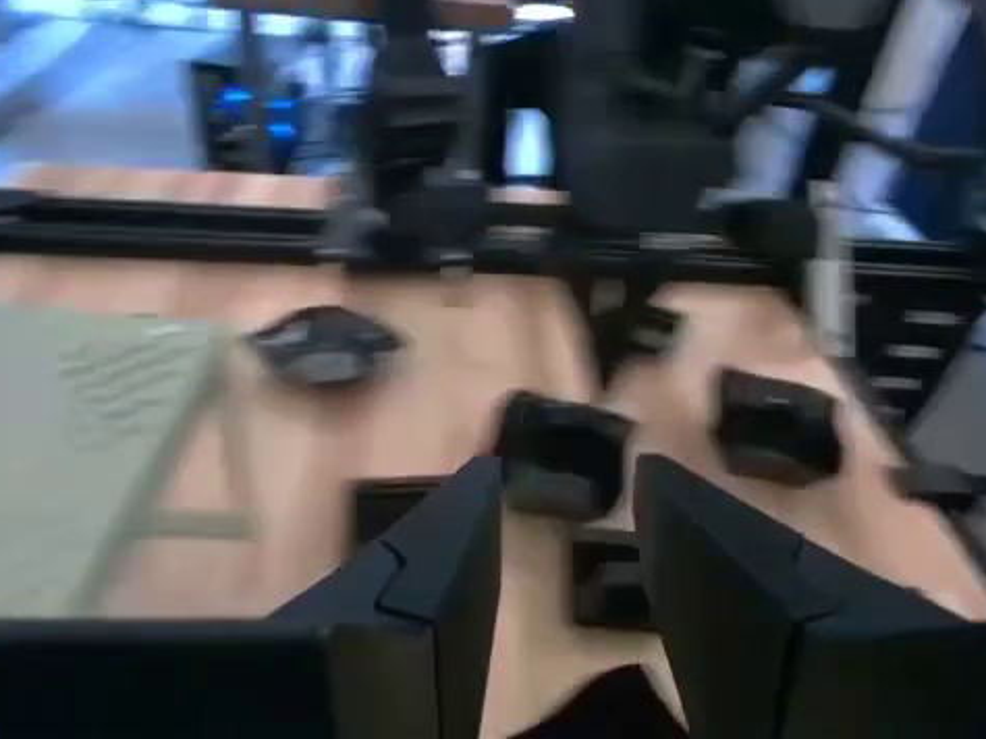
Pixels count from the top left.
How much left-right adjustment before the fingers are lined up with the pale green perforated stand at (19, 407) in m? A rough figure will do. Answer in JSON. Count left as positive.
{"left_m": 0.19}
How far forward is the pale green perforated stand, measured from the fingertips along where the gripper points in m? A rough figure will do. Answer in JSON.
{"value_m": 0.13}
